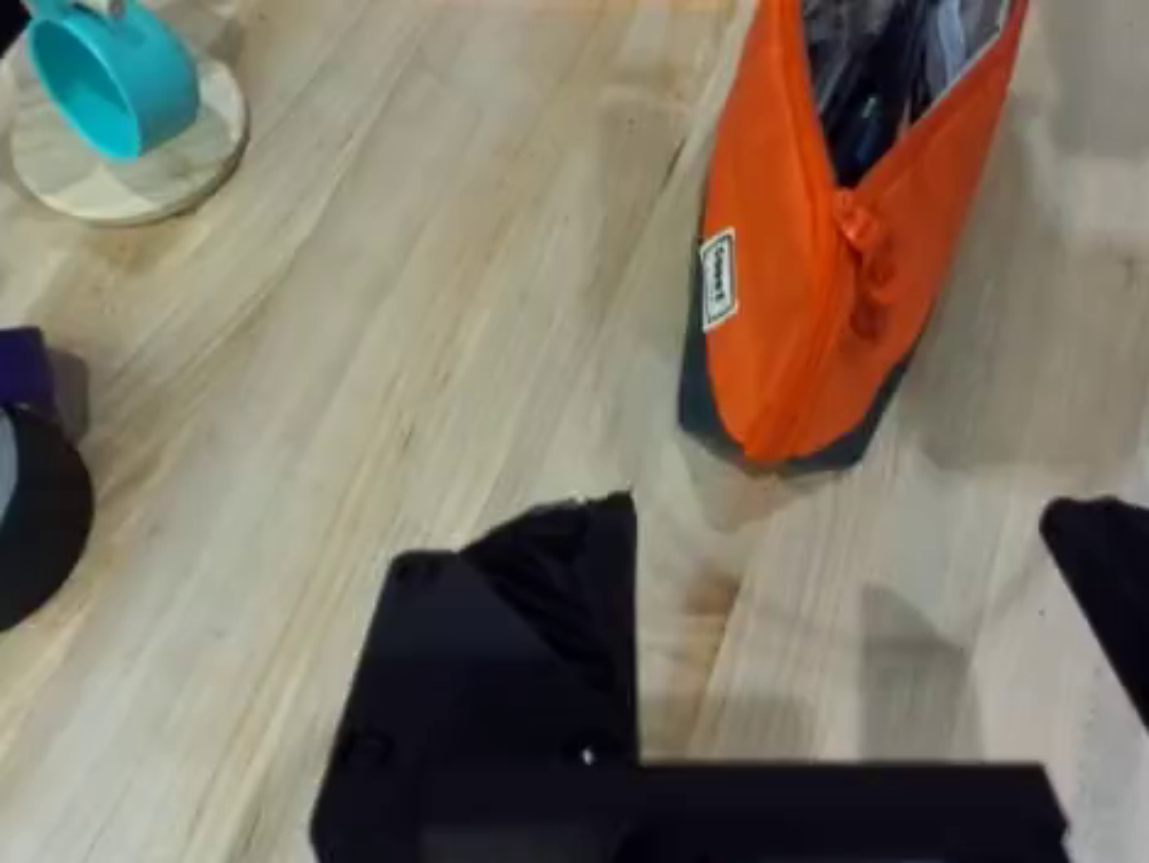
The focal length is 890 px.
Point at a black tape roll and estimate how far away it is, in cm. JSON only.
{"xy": [1, 574], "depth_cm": 30.8}
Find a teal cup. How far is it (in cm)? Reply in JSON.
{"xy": [116, 64], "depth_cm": 31.9}
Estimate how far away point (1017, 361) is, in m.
0.382
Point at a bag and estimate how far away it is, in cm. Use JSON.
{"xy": [824, 266], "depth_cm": 28.9}
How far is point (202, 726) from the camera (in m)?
0.323
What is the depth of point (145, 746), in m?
0.320
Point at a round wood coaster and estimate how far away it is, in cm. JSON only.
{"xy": [104, 192], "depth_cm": 38.8}
